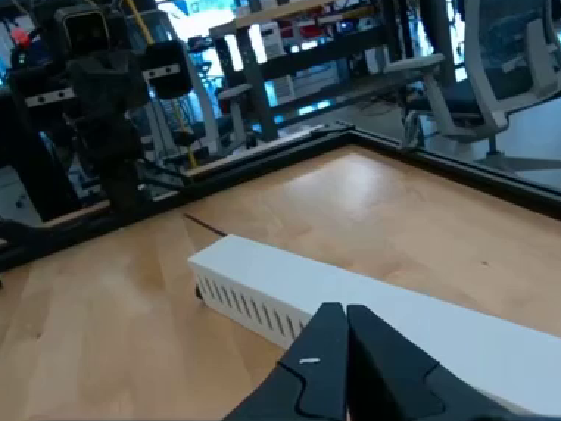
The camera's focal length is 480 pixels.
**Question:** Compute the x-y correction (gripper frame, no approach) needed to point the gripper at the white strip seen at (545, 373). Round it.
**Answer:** You'd move 0.10 meters right and 0.07 meters down.

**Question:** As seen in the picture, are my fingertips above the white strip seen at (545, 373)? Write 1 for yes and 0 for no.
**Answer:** 1.

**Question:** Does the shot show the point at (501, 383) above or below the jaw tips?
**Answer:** The point at (501, 383) appears below the jaw tips in the shot.

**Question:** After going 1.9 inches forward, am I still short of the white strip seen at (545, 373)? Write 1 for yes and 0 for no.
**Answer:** 1

